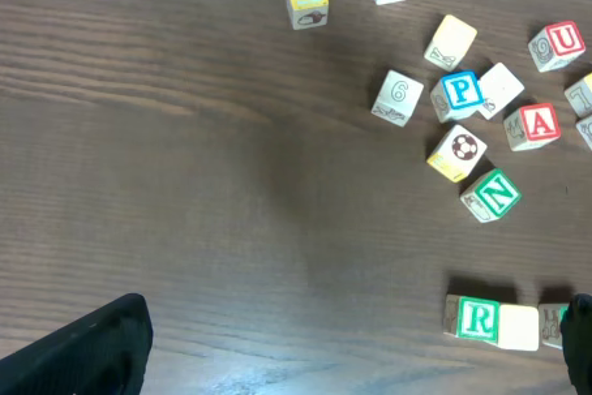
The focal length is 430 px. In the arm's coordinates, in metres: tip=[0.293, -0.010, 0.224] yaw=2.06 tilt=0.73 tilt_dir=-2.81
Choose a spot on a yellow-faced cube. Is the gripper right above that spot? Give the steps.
Yellow-faced cube: at (520, 326)
Going straight down, the gripper lands at: (308, 295)
Offset right in the picture ≈ 0.152 m
Offset up in the picture ≈ -0.020 m
Picture right, in the arm's axes = (cos(yaw), sin(yaw)) = (cos(2.06), sin(2.06)) = (-0.470, 0.883)
Picture up, in the arm's axes = (-sin(yaw), cos(yaw)) = (-0.883, -0.470)
Move = offset right × picture right + offset up × picture up = 0.152 × (-0.470, 0.883) + (-0.020) × (-0.883, -0.470) = (-0.054, 0.144) m
Goal = tip + move = (0.293, -0.010) + (-0.054, 0.144) = (0.239, 0.134) m
Distance to move = √((-0.054)² + 0.144²) = 0.154 m
Lined up (within 0.02 m)? 0.154 ≥ 0.02, so no
